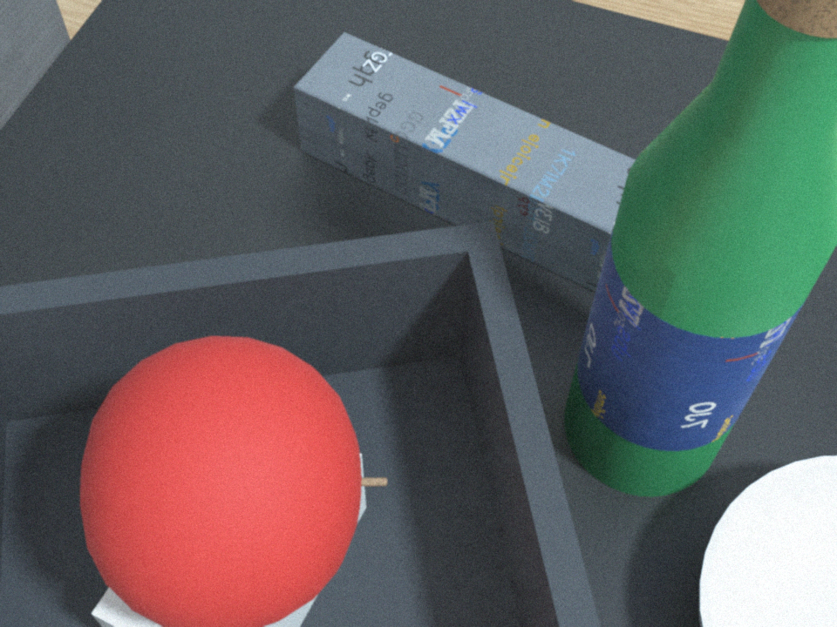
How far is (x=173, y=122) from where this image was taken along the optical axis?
499 mm

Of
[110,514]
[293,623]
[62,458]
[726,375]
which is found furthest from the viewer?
[62,458]

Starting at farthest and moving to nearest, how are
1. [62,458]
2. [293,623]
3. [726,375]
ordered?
[62,458], [293,623], [726,375]

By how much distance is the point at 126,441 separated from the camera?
0.272m

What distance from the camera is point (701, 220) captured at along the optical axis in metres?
0.277

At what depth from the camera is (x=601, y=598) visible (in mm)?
380

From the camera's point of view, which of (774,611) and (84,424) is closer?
(774,611)

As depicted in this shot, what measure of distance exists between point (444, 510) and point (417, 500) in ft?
0.035

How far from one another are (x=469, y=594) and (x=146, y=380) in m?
0.154

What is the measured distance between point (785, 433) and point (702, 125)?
0.188 metres

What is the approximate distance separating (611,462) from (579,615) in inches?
3.75

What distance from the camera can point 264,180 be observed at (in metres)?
0.481

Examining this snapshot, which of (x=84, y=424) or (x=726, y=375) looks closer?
(x=726, y=375)

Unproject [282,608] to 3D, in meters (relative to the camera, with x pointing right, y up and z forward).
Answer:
(-0.036, -0.078, 0.284)

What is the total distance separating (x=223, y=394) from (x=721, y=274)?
13.4 centimetres

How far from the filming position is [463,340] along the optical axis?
1.351 feet

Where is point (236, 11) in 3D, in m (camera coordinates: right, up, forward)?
(-0.092, 0.152, 0.540)

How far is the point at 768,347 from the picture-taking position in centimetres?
31.7

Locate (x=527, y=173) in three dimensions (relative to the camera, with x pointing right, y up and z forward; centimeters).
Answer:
(4.4, 5.6, 43.0)

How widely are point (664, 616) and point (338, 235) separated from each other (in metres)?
0.205

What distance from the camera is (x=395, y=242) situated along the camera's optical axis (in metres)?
0.371

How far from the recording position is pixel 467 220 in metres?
0.460
